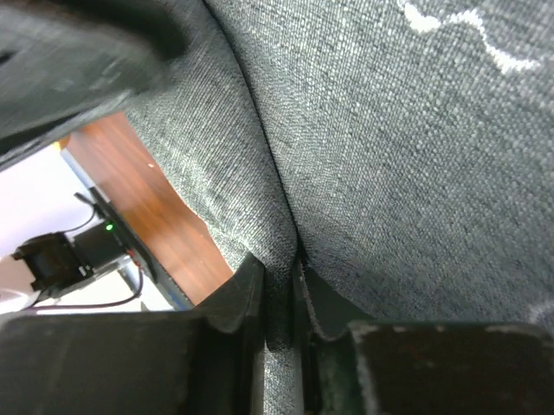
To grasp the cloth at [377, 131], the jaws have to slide right.
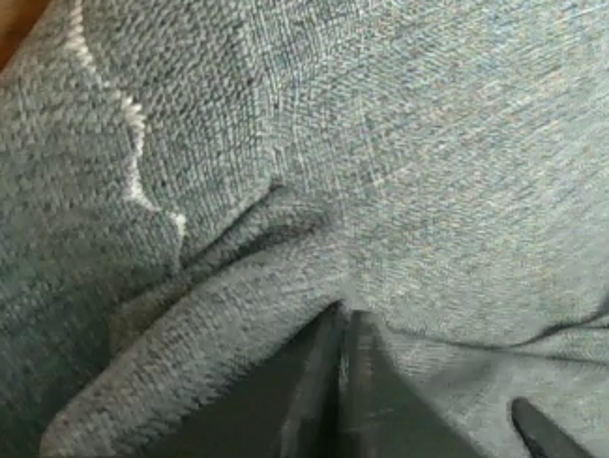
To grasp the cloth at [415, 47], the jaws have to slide right.
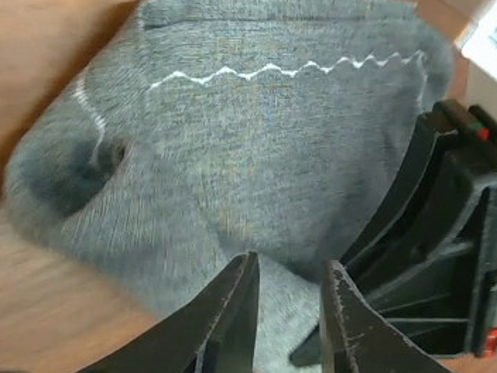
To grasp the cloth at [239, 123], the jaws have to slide left.
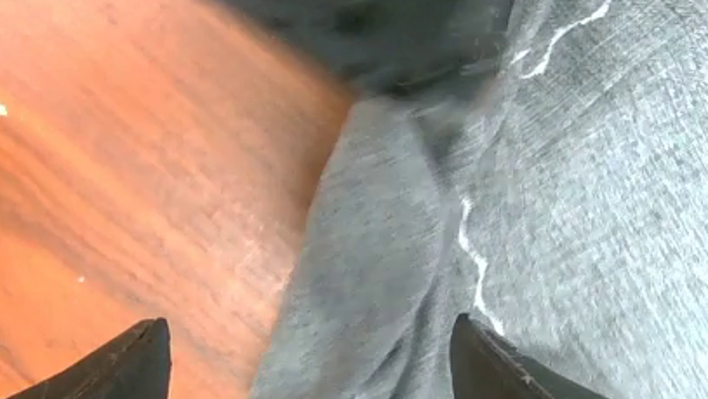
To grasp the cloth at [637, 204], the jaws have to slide right.
